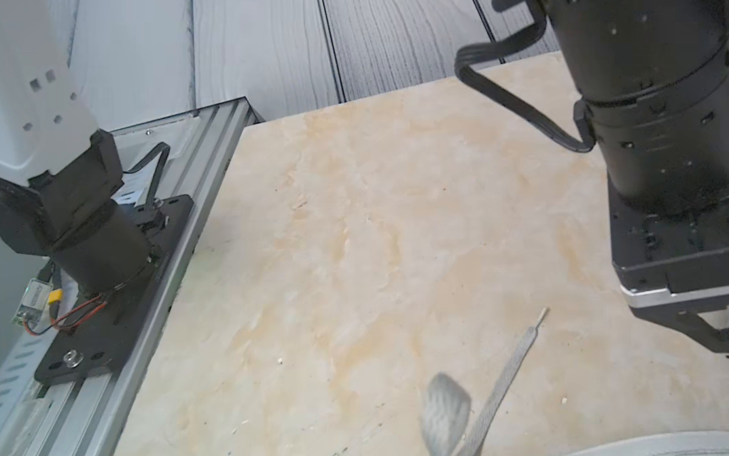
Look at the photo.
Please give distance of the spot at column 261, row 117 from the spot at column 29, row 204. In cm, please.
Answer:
36.2
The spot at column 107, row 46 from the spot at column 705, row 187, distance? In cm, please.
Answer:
70.2
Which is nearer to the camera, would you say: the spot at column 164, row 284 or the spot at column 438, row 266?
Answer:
spot at column 438, row 266
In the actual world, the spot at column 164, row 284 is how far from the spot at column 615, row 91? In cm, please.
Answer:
40.6
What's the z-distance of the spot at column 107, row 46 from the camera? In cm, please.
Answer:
65.2
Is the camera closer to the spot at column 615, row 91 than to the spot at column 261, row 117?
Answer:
yes
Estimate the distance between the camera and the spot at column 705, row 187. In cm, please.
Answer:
14.7
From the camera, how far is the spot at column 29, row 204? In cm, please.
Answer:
37.5
